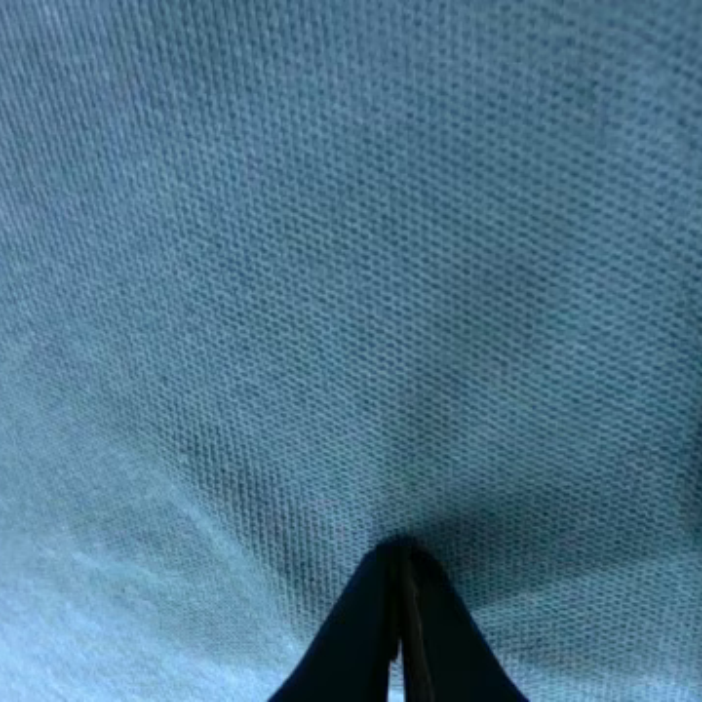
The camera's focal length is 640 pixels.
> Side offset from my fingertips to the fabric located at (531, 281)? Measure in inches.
0.6 inches to the right
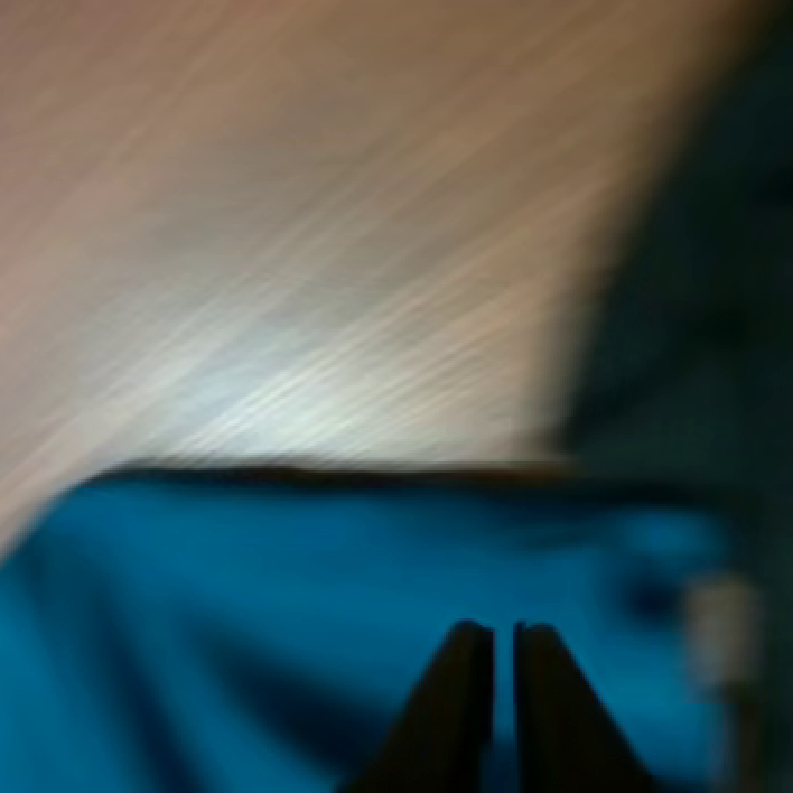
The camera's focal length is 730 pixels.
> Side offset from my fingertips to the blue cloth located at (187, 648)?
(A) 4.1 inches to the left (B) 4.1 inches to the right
A
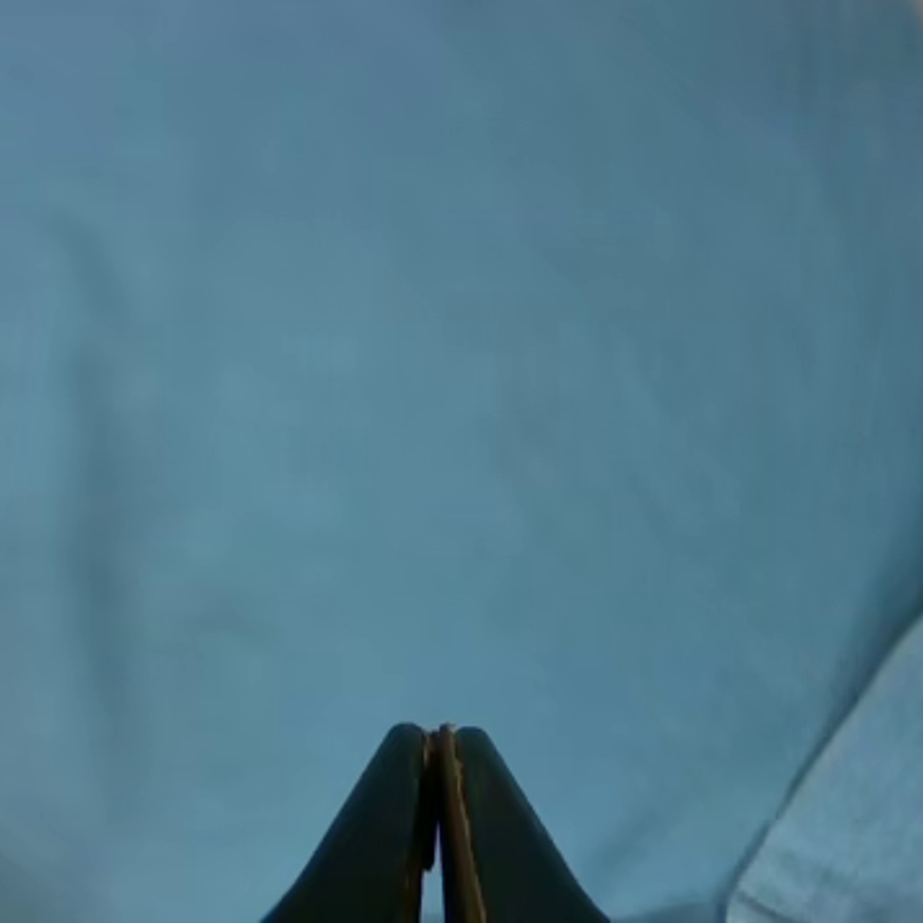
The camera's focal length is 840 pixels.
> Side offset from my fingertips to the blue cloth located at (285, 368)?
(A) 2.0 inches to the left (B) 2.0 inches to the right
A
